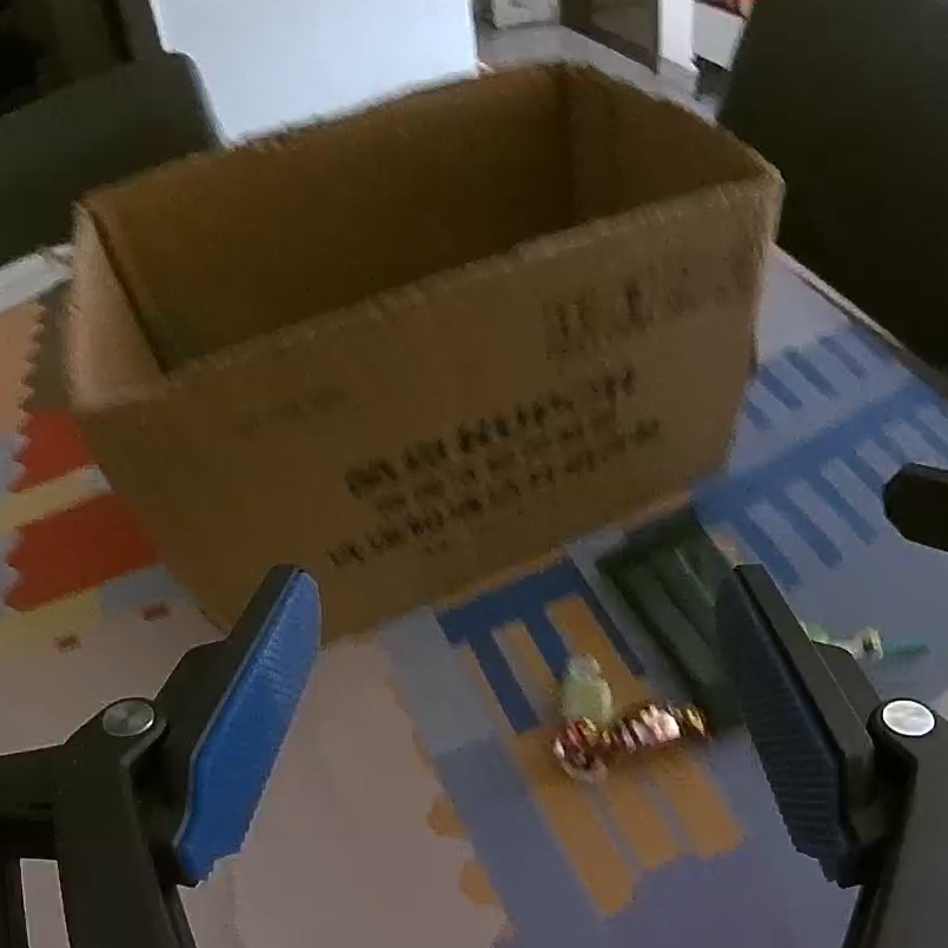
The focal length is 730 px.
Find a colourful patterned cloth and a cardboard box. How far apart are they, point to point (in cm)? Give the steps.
Colourful patterned cloth: pixel (437, 926), depth ≈ 19.1 cm
Cardboard box: pixel (404, 346), depth ≈ 19.3 cm
Offset in the image plane ≈ 18.9 cm
Depth offset = 19.3 - 19.1 = 0.2 cm
Distance = √(offset in the image plane² + depth offset²) = √(18.9² + 0.2²) = 18.9 cm
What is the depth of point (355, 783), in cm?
23.0
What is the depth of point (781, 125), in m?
0.73
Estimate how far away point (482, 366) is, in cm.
21.0
